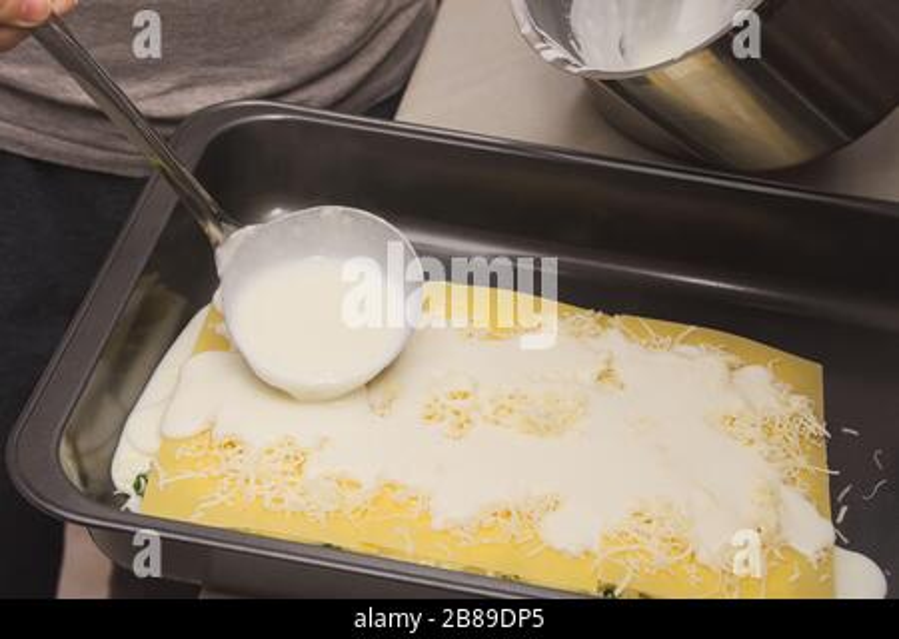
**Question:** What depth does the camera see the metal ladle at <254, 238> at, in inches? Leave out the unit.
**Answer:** 33.2

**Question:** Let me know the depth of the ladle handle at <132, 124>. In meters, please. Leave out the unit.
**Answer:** 0.798

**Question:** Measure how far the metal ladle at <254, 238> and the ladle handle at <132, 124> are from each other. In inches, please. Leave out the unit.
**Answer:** 3.1

